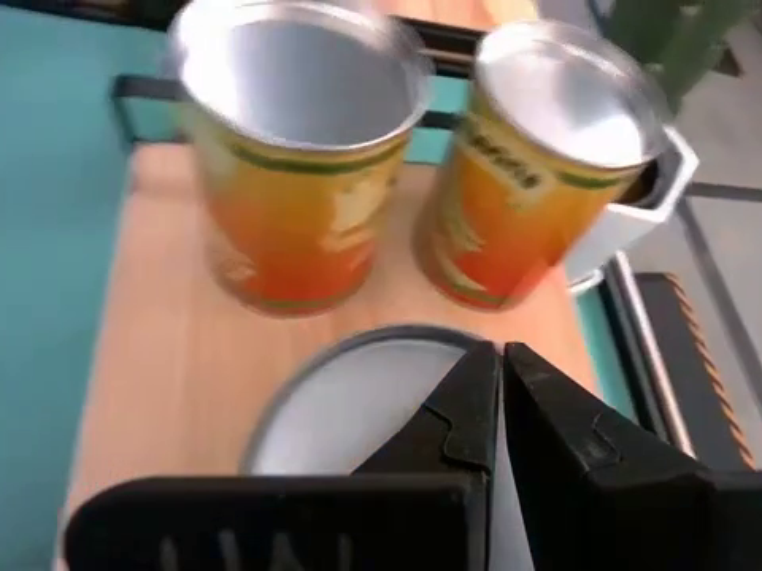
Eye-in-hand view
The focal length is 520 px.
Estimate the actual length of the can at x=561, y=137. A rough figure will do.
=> 4 inches
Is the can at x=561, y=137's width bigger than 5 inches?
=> no
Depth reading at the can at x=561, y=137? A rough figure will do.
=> 6 inches
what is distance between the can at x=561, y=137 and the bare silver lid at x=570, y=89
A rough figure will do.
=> 1 inch
